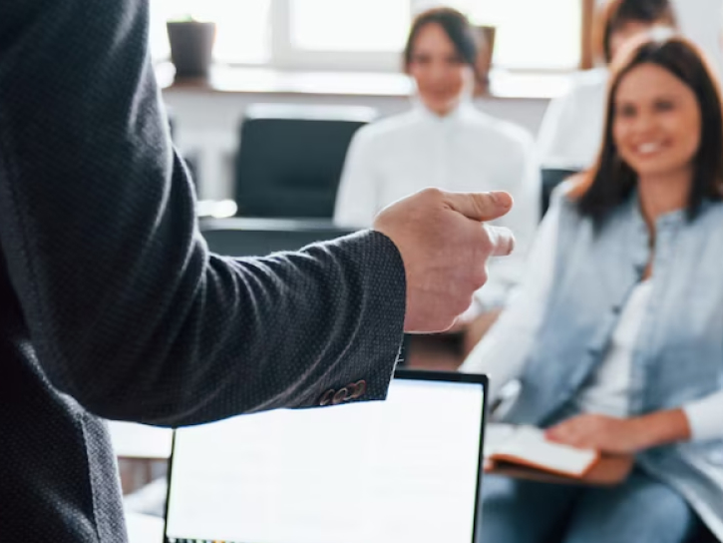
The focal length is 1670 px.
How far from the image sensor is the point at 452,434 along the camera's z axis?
181 cm

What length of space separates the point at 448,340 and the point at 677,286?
1.03 metres

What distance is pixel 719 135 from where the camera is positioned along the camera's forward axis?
2986 millimetres

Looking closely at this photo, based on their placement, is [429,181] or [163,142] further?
[429,181]

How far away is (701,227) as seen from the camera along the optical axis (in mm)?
2946

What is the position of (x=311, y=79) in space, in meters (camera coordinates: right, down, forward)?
(-0.21, -0.81, 7.10)

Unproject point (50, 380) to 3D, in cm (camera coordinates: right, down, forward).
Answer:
(-17, 6, 91)

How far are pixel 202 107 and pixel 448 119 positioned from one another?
7.61 feet

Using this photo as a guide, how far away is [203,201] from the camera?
5.96 meters

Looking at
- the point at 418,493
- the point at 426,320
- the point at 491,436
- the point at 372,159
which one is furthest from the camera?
the point at 372,159

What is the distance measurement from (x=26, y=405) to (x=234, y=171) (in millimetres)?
4365

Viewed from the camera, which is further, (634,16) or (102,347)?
(634,16)

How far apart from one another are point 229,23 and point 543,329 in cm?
461

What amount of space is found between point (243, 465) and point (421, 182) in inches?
120

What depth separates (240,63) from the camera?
7.40 m

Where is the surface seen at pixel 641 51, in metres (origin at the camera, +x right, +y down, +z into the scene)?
(0.51, -0.40, 3.02)

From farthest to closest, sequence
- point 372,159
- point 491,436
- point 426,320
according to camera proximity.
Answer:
point 372,159, point 491,436, point 426,320

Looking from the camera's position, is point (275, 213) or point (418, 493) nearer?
point (418, 493)

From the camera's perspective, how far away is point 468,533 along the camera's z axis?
1720 mm

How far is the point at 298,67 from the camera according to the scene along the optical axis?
7265mm

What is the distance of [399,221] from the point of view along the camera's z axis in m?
1.03

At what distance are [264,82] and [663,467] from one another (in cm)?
444

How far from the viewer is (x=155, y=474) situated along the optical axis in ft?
11.8
